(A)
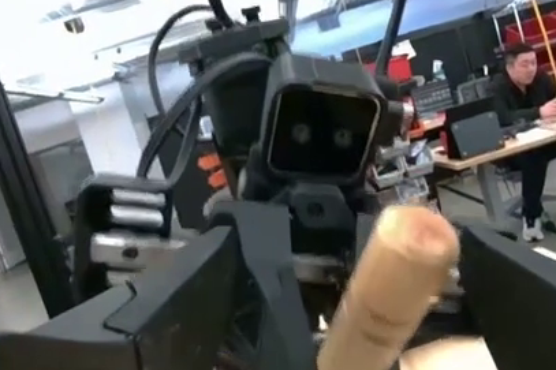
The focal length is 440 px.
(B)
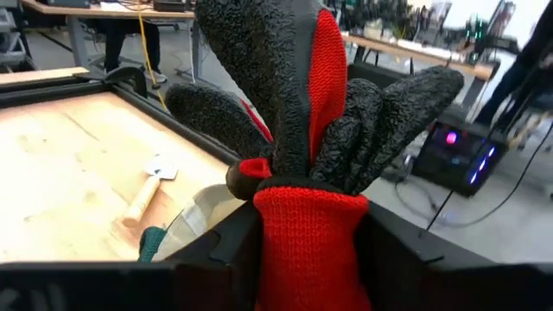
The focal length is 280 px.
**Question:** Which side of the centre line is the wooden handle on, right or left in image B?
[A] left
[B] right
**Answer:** [A] left

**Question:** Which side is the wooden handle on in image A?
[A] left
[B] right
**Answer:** [B] right

